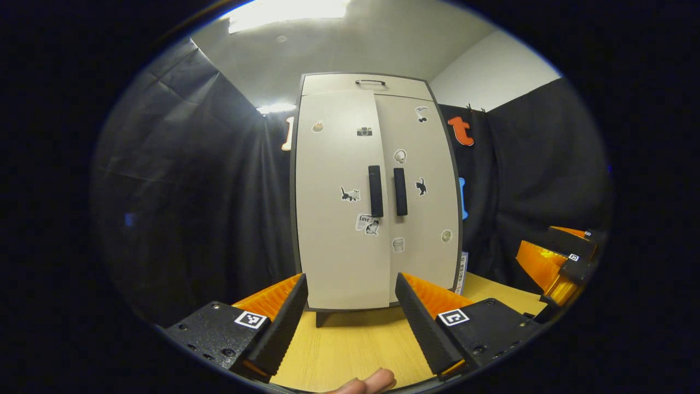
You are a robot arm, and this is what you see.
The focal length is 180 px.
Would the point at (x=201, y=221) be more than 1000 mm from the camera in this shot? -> no
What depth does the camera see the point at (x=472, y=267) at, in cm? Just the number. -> 65.6
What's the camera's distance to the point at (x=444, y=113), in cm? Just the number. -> 71.0
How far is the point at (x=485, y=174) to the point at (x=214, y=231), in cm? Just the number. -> 120.2
